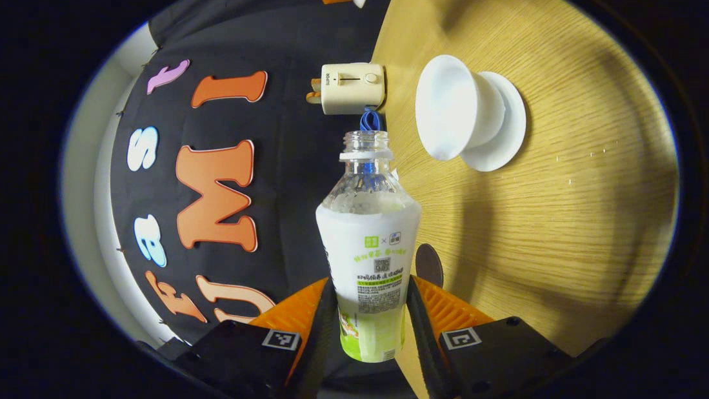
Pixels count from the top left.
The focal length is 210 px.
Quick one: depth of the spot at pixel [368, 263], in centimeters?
10 cm
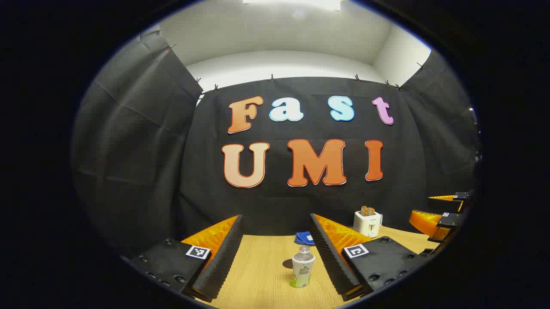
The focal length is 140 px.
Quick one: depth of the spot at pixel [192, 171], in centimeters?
85 cm
